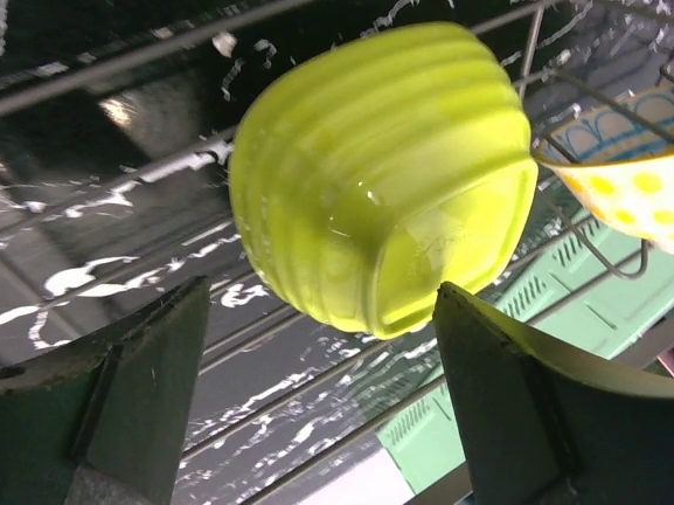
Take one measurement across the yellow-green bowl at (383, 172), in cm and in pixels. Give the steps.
Actual size ≈ 9.4 cm
Opposite edges: (247, 252), (524, 113)
Size in the image = √((524 - 247)² + (252 - 113)²) = 310 px
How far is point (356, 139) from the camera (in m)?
0.114
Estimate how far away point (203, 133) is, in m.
0.153
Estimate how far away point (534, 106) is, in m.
0.237
